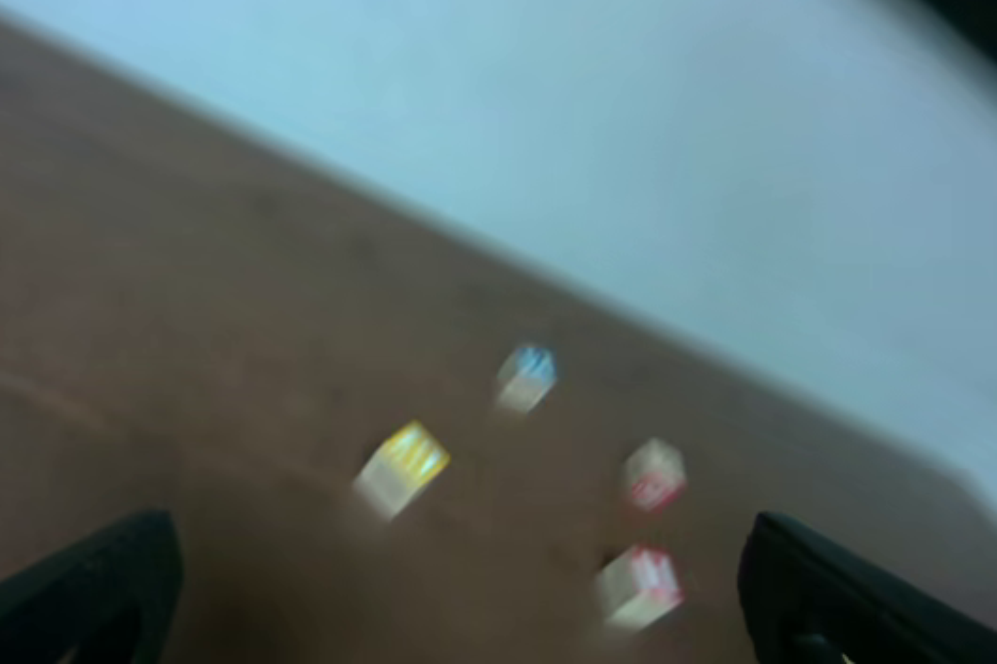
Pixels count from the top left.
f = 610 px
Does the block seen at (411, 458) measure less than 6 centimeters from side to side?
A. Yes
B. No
A. Yes
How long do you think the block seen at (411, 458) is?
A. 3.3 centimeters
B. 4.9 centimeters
B. 4.9 centimeters
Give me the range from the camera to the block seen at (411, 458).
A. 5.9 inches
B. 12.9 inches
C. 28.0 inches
B. 12.9 inches
